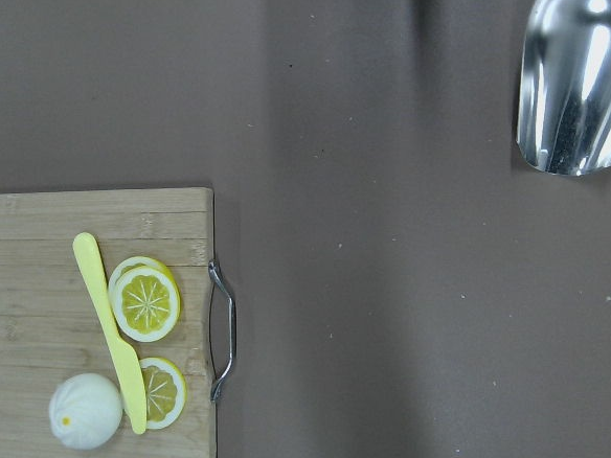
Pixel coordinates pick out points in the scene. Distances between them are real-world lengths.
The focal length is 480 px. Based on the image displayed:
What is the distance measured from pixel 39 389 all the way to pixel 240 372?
7.17 inches

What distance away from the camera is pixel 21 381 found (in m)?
0.44

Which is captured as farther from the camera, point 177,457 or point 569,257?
point 177,457

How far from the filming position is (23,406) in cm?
43.7

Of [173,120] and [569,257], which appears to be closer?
[569,257]

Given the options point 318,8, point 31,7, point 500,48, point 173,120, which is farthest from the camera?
point 31,7

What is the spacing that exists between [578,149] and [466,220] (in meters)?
0.09

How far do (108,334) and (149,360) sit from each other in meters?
0.04

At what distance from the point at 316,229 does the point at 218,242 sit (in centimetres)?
8.6

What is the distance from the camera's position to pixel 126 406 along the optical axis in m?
0.41

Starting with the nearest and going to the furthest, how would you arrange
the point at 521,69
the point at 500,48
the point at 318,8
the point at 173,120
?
the point at 521,69 < the point at 500,48 < the point at 318,8 < the point at 173,120

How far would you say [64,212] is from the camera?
428 millimetres

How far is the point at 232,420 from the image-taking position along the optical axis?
41.1 cm

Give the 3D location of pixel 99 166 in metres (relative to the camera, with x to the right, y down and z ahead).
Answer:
(-0.184, -0.056, 0.439)

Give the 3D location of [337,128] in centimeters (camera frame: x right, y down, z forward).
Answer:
(2.6, -8.2, 39.3)

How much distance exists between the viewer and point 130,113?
17.03 inches

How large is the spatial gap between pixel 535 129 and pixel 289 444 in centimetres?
31.3

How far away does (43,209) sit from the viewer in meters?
0.43

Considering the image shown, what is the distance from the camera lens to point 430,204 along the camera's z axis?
37.7 cm

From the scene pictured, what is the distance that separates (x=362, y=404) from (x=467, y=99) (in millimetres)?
254

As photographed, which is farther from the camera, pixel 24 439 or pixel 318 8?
pixel 24 439

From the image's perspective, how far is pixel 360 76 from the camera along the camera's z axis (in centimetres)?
38.9

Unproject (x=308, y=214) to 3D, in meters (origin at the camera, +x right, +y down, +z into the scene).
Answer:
(0.002, -0.012, 0.398)
